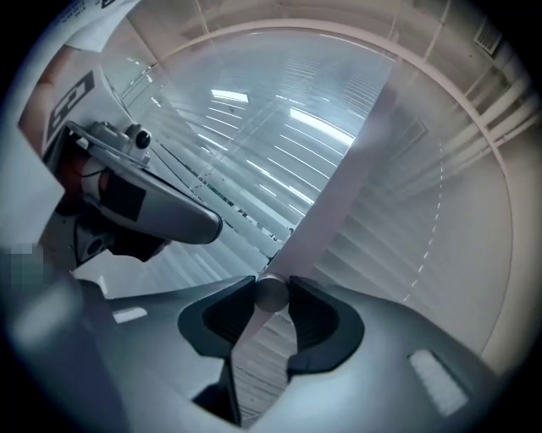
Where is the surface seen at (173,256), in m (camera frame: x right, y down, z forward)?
(-0.153, 0.066, 0.164)

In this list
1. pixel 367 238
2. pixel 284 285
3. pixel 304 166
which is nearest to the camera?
pixel 284 285

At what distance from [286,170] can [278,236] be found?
8.9 cm

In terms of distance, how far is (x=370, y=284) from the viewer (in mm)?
121

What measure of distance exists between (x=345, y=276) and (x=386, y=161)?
17.4cm

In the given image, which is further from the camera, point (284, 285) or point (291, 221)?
point (291, 221)

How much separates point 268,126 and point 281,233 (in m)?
0.174

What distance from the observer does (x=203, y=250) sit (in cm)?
15.9

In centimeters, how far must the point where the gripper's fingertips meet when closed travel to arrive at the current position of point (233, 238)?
7.0

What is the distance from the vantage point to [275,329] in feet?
0.379

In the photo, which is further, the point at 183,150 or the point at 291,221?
the point at 183,150

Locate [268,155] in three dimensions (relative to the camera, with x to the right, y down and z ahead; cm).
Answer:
(-0.4, -8.6, 17.5)

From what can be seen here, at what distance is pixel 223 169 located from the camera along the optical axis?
18.0cm

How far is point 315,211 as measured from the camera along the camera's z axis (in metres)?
0.116

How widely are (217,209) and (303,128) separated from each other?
0.181 meters

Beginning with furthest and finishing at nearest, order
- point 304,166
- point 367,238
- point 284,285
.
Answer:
point 304,166 → point 367,238 → point 284,285

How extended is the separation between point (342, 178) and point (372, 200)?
6.4 centimetres

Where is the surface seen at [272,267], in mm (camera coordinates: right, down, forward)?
(0, 51, 117)

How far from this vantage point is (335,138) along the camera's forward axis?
169mm

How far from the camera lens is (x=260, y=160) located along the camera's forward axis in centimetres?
17.6

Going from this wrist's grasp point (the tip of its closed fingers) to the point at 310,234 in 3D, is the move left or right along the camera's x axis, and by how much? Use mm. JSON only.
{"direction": "right", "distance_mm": 43}

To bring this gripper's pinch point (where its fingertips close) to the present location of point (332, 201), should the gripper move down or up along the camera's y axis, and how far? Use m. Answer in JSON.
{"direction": "up", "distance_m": 0.065}

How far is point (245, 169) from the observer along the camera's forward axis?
176 millimetres

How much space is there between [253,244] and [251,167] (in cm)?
10.8

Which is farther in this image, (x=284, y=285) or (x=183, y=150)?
(x=183, y=150)

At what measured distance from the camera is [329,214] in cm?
11.6

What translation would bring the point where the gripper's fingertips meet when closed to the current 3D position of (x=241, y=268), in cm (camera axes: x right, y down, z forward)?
(-3.0, 1.4, 4.2)
